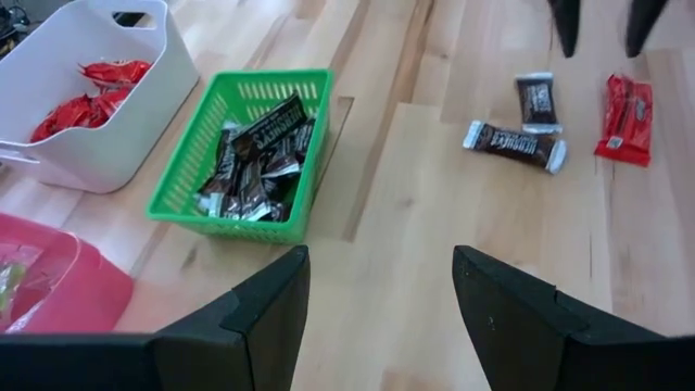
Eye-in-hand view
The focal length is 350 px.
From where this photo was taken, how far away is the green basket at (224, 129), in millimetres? 318 mm.
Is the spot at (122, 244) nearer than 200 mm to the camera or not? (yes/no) No.
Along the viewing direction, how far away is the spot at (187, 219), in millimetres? 238 mm.
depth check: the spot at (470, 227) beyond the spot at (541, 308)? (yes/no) Yes.
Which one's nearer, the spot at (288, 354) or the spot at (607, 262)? The spot at (288, 354).
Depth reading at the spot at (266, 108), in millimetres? 334 mm.
